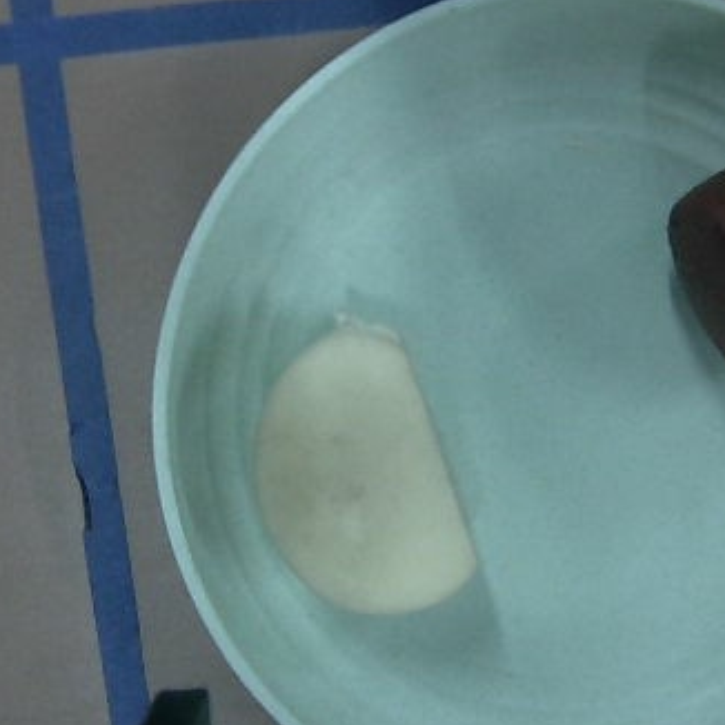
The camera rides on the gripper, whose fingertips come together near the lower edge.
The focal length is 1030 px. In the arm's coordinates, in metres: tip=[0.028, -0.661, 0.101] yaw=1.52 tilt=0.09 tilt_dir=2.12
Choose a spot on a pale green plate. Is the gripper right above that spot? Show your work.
Pale green plate: pixel (465, 185)
Going straight down, the gripper lands at: (446, 600)
Offset right in the picture ~ 0.009 m
Offset up in the picture ~ 0.094 m
Picture right, in the arm's axes = (cos(yaw), sin(yaw)) = (cos(1.52), sin(1.52)) = (0.051, 0.999)
Picture up, in the arm's axes = (-sin(yaw), cos(yaw)) = (-0.999, 0.051)
Move = offset right * picture right + offset up * picture up = 0.009 * (0.051, 0.999) + 0.094 * (-0.999, 0.051) = (-0.093, 0.014) m
Target = tip + move = (0.028, -0.661) + (-0.093, 0.014) = (-0.065, -0.647) m
Distance to move = sqrt((-0.093)**2 + 0.014**2) = 0.094 m
Lined up (within 0.02 m)? 0.094 >= 0.02, so no
